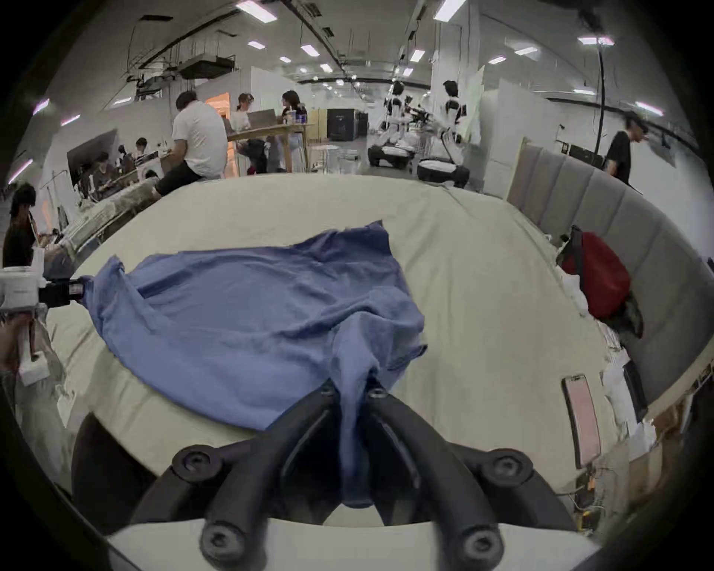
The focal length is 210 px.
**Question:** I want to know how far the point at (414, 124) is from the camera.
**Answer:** Around 2.762 metres

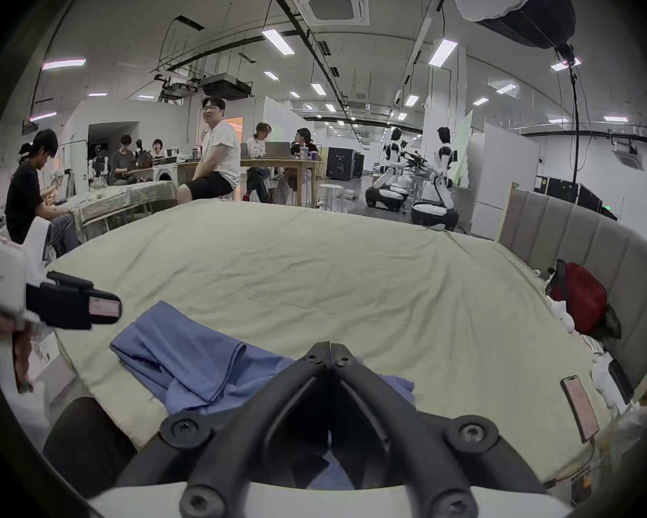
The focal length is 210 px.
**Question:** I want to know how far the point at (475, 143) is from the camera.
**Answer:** Around 2.415 metres

